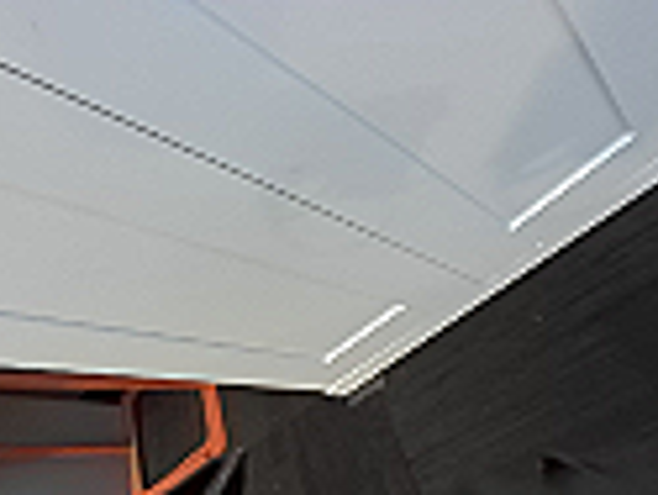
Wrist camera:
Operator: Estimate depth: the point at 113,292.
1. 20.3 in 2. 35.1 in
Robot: 1.
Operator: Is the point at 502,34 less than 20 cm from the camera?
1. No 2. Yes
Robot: 1.
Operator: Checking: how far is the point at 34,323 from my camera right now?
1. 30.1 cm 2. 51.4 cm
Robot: 2.
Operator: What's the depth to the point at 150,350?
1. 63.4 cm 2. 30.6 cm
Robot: 1.
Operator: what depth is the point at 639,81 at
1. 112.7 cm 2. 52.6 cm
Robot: 2.
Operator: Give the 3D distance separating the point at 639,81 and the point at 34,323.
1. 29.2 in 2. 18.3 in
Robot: 1.
